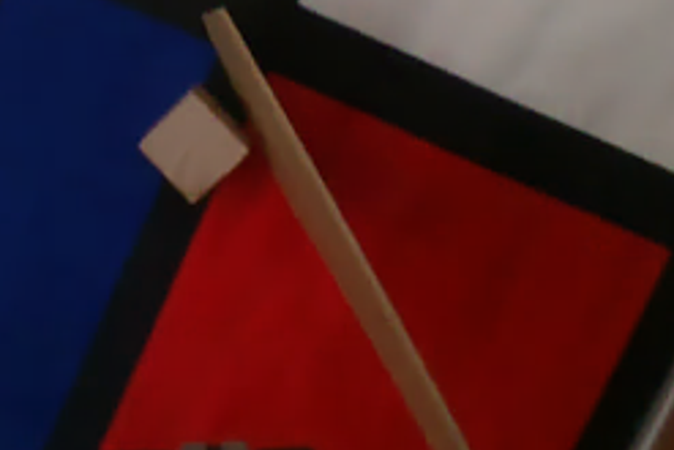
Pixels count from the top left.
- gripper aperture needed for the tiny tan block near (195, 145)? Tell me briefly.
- It measures about 1.2 in.
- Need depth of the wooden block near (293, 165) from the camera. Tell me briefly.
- It's roughly 16.3 in from the lens.
